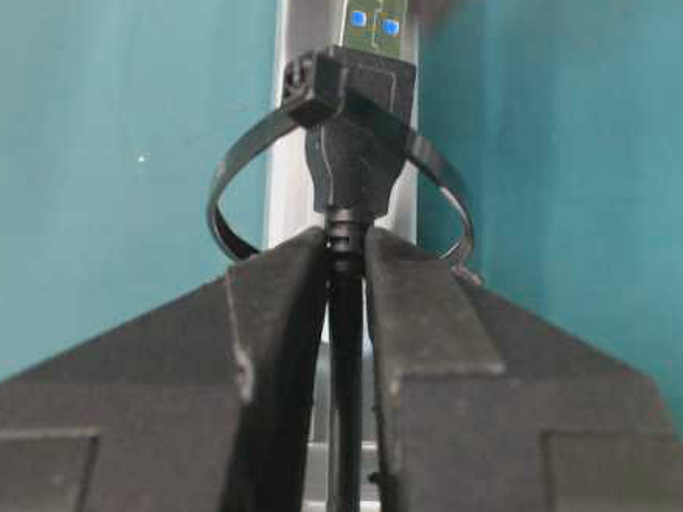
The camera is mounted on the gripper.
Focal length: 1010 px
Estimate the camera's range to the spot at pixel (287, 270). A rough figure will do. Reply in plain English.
13 centimetres from the camera.
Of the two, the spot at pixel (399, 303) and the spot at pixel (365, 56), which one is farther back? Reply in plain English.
The spot at pixel (365, 56) sits farther back.
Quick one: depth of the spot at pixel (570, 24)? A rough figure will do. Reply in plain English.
It's 25 centimetres away.
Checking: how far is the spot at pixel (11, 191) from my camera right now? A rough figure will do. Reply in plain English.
Around 22 centimetres.
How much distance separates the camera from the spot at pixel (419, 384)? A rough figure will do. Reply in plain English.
8 centimetres or so.
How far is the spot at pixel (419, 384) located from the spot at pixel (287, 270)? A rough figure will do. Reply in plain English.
Straight line: 5 centimetres.
